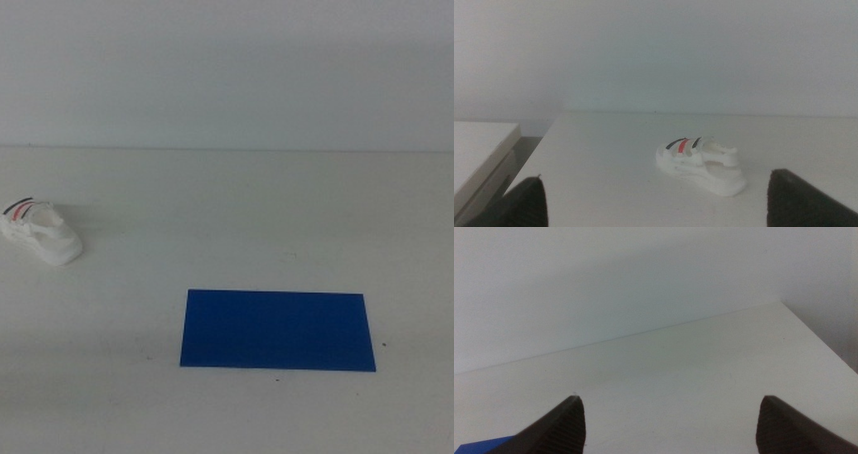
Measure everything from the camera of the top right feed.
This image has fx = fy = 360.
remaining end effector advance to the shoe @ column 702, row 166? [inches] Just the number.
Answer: 12.4
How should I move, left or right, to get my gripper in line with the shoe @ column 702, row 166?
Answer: right
